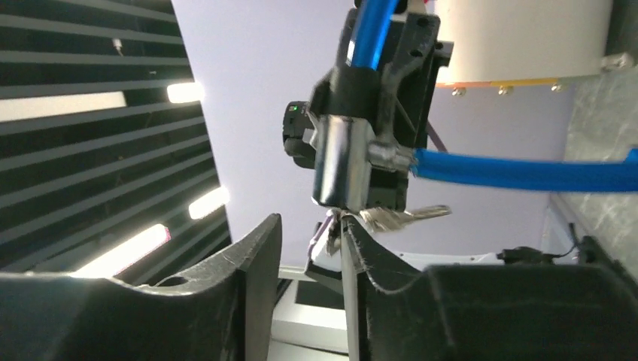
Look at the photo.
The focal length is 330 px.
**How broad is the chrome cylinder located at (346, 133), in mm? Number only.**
24

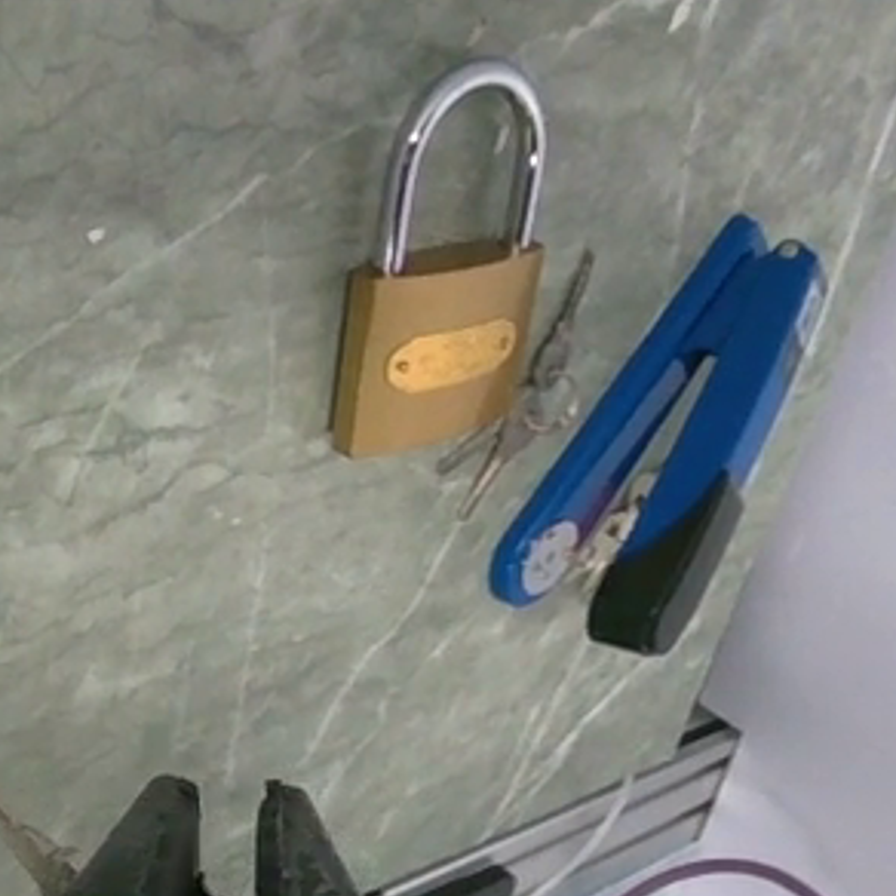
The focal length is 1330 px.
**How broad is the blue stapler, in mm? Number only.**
54

